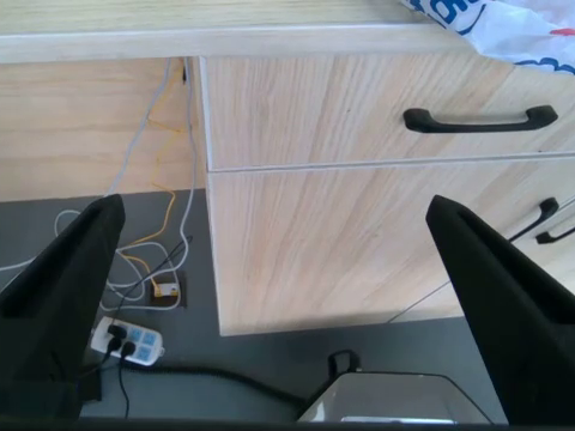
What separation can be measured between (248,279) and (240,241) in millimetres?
142

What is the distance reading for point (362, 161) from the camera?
37.3 centimetres

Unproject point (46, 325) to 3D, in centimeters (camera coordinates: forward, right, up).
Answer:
(7.5, -4.9, -2.2)

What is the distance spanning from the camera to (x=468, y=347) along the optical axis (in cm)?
107.9

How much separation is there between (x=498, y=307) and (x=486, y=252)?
0.053ft

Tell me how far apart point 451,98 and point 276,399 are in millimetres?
834

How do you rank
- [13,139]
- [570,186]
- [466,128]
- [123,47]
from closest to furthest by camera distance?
1. [123,47]
2. [466,128]
3. [570,186]
4. [13,139]

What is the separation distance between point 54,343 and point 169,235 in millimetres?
1011

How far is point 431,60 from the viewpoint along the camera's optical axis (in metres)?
0.280

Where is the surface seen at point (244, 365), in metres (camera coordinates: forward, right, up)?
(0.964, -0.107, -0.368)

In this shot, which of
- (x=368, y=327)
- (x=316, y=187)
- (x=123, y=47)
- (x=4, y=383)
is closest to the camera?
(x=4, y=383)

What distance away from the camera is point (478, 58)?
28.6 cm

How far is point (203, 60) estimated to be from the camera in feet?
0.805

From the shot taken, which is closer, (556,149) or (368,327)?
(556,149)

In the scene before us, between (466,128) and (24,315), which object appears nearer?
(24,315)

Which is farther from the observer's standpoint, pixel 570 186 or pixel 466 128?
pixel 570 186

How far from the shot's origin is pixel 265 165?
356 mm

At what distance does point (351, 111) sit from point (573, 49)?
135 millimetres

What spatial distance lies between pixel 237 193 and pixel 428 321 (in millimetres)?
865

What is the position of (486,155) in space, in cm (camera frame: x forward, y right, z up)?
(39.9, 18.8, 5.7)

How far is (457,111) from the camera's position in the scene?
333 millimetres

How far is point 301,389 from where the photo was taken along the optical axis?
965 mm

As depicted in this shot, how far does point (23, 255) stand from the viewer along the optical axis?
97.1cm
